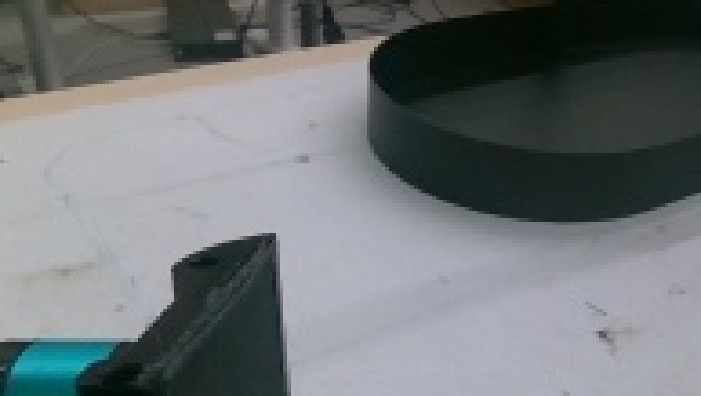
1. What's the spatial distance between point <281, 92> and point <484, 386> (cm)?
23 centimeters
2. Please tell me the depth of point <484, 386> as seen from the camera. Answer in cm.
22 centimeters
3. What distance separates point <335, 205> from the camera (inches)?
12 inches
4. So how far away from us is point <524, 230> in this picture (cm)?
29 centimeters
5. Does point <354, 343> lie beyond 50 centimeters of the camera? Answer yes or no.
No
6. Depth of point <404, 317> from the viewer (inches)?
10 inches
